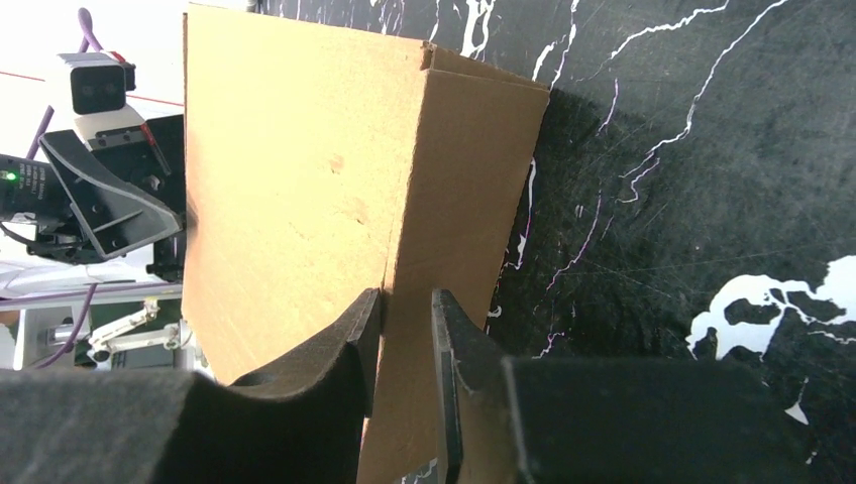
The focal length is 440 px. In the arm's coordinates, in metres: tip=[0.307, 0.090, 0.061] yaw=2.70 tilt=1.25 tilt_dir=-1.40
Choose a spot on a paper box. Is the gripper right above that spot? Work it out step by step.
Paper box: pixel (363, 133)
Spot straight below the gripper: (405, 298)
Error right in the image ~ -0.005 m
Error up in the image ~ 0.056 m
Image right, in the arm's axes = (cos(yaw), sin(yaw)) = (cos(2.70), sin(2.70)) = (-0.904, 0.427)
Image up, in the arm's axes = (-sin(yaw), cos(yaw)) = (-0.427, -0.904)
Move = error right * image right + error up * image up = -0.005 * (-0.904, 0.427) + 0.056 * (-0.427, -0.904) = (-0.019, -0.053) m
New position = tip + move = (0.307, 0.090) + (-0.019, -0.053) = (0.288, 0.037) m
Distance to move = sqrt((-0.019)**2 + (-0.053)**2) = 0.056 m
Lined up (within 0.02 m)? 0.056 >= 0.02, so no
